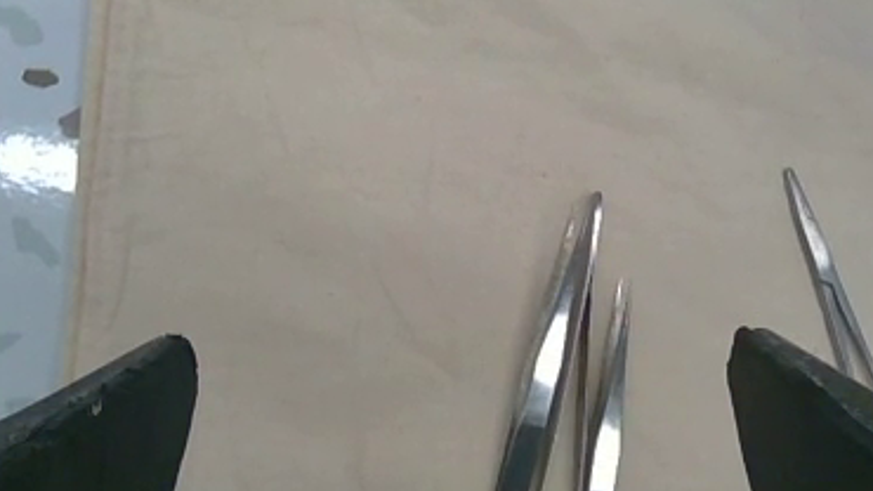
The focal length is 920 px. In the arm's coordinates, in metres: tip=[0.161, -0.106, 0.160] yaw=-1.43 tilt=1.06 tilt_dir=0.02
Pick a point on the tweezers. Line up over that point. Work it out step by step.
Tweezers: at (558, 345)
Spot straight below the gripper: (384, 379)
Gap right in the picture ~ 0.056 m
Gap up in the picture ~ 0.011 m
Picture right, in the arm's axes = (cos(yaw), sin(yaw)) = (cos(-1.43), sin(-1.43)) = (0.140, -0.990)
Picture up, in the arm's axes = (-sin(yaw), cos(yaw)) = (0.990, 0.140)
Move = gap right * picture right + gap up * picture up = 0.056 * (0.140, -0.990) + 0.011 * (0.990, 0.140) = (0.019, -0.054) m
Goal = tip + move = (0.161, -0.106) + (0.019, -0.054) = (0.180, -0.160) m
Distance to move = sqrt(0.019**2 + (-0.054)**2) = 0.057 m
Lined up already (within 0.02 m)? 0.057 >= 0.02, so no
